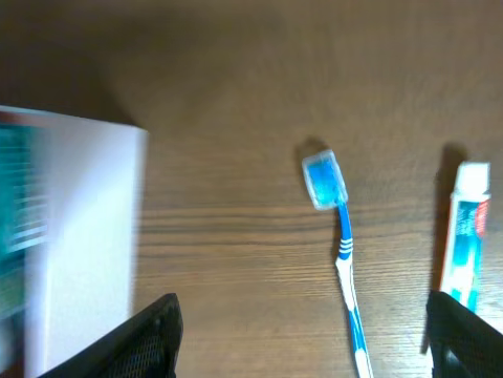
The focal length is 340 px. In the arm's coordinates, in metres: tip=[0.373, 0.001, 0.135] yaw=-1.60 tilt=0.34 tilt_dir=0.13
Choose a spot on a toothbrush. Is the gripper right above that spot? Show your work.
Toothbrush: at (325, 183)
Spot straight below the gripper: (307, 217)
Error right in the image ≈ 0.012 m
Error up in the image ≈ 0.025 m
Image right, in the arm's axes = (cos(yaw), sin(yaw)) = (cos(-1.60), sin(-1.60)) = (-0.029, -1.000)
Image up, in the arm's axes = (-sin(yaw), cos(yaw)) = (1.000, -0.029)
Move = error right × image right + error up × image up = 0.012 × (-0.029, -1.000) + 0.025 × (1.000, -0.029) = (0.025, -0.013) m
Goal = tip + move = (0.373, 0.001) + (0.025, -0.013) = (0.398, -0.012) m
Distance to move = √(0.025² + (-0.013)²) = 0.028 m
Lined up (within 0.02 m)? 0.028 ≥ 0.02, so no
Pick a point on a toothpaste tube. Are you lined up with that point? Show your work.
Toothpaste tube: at (460, 277)
Spot straight below the gripper: (307, 217)
Error right in the image ≈ 0.101 m
Error up in the image ≈ -0.035 m
Image right, in the arm's axes = (cos(yaw), sin(yaw)) = (cos(-1.60), sin(-1.60)) = (-0.029, -1.000)
Image up, in the arm's axes = (-sin(yaw), cos(yaw)) = (1.000, -0.029)
Move = error right × image right + error up × image up = 0.101 × (-0.029, -1.000) + (-0.035) × (1.000, -0.029) = (-0.038, -0.100) m
Goal = tip + move = (0.373, 0.001) + (-0.038, -0.100) = (0.335, -0.099) m
Distance to move = √((-0.038)² + (-0.100)²) = 0.107 m
Lined up (within 0.02 m)? 0.107 ≥ 0.02, so no
